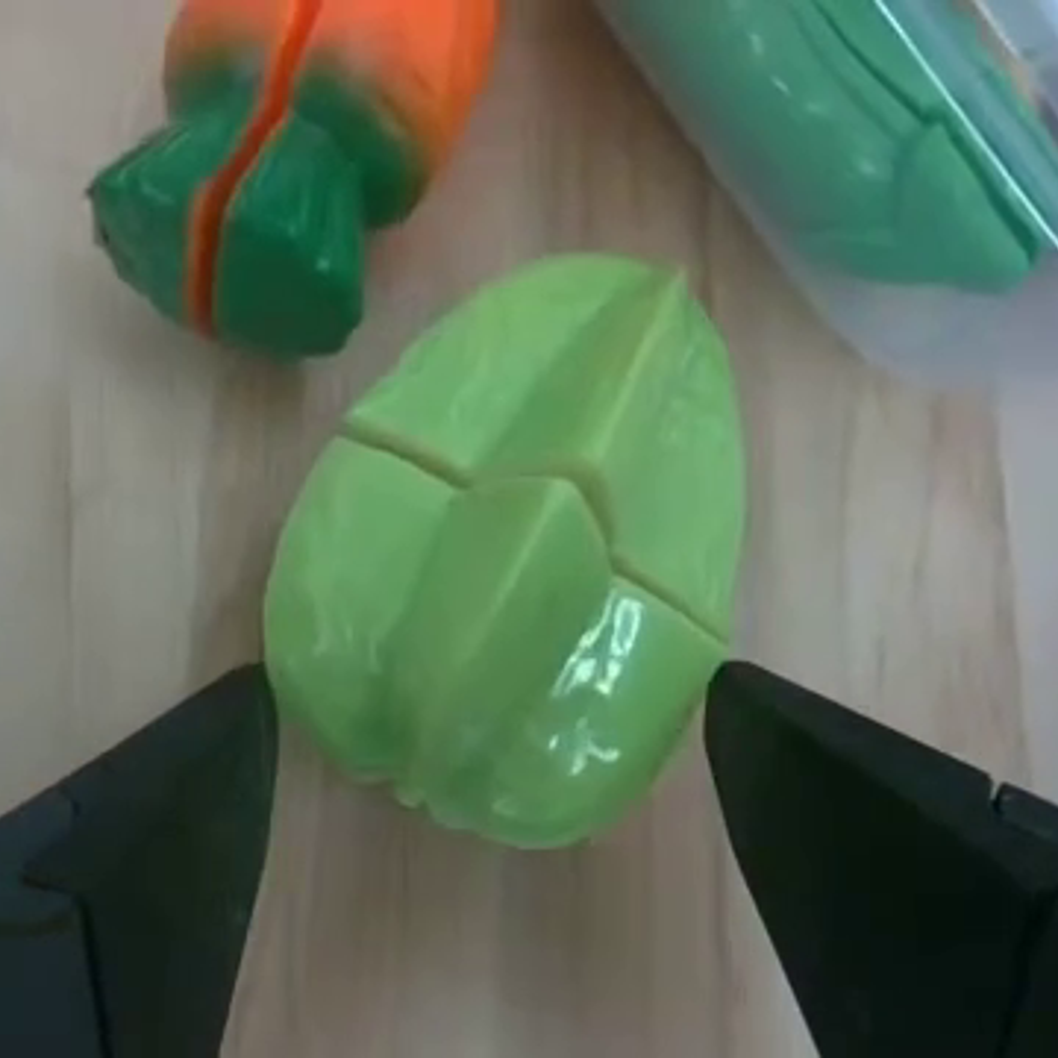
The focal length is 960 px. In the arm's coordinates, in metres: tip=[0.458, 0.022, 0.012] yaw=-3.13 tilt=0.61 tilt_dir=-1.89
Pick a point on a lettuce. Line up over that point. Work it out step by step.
Lettuce: at (515, 559)
Going straight down, the gripper lands at: (497, 698)
Error right in the picture ≈ -0.003 m
Error up in the picture ≈ 0.013 m
Picture right, in the arm's axes = (cos(yaw), sin(yaw)) = (cos(-3.13), sin(-3.13)) = (-1.000, -0.012)
Picture up, in the arm's axes = (-sin(yaw), cos(yaw)) = (0.012, -1.000)
Move = error right × picture right + error up × picture up = -0.003 × (-1.000, -0.012) + 0.013 × (0.012, -1.000) = (0.003, -0.013) m
Goal = tip + move = (0.458, 0.022) + (0.003, -0.013) = (0.461, 0.009) m
Length of the move = √(0.003² + (-0.013)²) = 0.013 m
Lined up before the move (within 0.02 m)? 0.013 < 0.02, so yes
